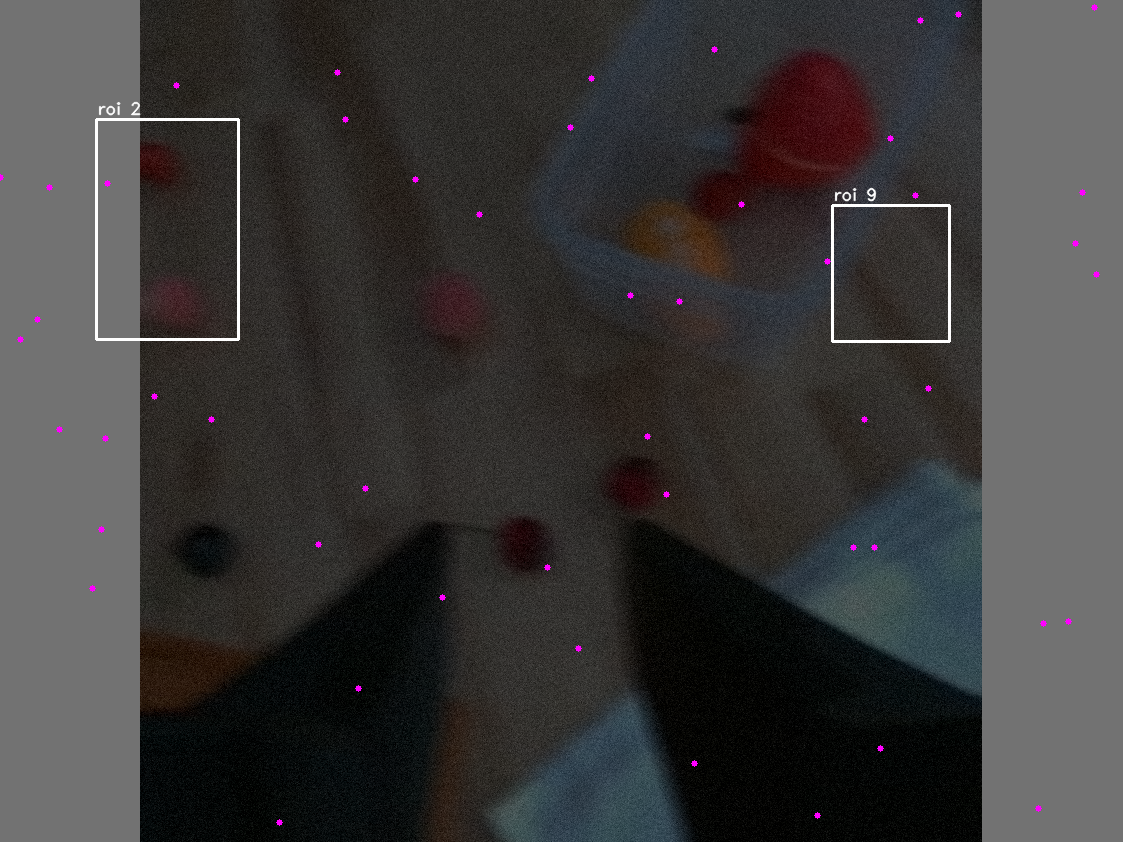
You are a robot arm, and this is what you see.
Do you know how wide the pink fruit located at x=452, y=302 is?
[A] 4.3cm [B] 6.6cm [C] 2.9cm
C
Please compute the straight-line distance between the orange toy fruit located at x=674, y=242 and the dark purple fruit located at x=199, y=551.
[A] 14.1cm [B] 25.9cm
B
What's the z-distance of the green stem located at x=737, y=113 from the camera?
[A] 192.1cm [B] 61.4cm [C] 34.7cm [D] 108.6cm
C
